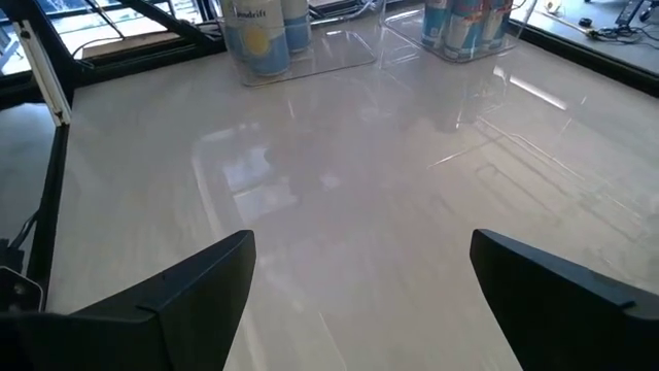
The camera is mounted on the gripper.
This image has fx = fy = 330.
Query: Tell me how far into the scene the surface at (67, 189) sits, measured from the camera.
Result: 0.38 m.
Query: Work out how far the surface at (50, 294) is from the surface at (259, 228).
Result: 0.19 m.
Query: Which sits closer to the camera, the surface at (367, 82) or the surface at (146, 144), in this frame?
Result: The surface at (146, 144).
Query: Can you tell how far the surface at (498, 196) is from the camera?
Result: 0.34 m.
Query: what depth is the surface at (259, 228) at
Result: 0.33 m.
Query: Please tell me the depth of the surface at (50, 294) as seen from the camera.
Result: 0.29 m.
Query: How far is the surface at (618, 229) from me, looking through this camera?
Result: 0.30 m.
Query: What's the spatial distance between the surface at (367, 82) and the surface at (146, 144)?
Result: 0.32 m.
